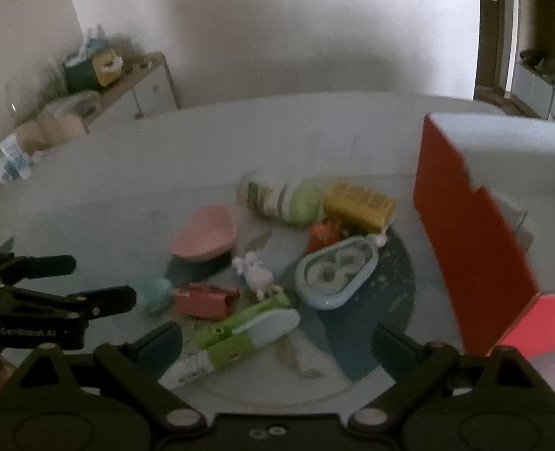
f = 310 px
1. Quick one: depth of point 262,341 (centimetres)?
20.8 centimetres
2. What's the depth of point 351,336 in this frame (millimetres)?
212 millimetres
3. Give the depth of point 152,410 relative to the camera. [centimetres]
5.5 centimetres
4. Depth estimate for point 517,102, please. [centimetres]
196.4 centimetres
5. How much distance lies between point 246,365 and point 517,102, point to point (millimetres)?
2919 millimetres
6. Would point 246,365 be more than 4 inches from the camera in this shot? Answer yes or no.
Yes
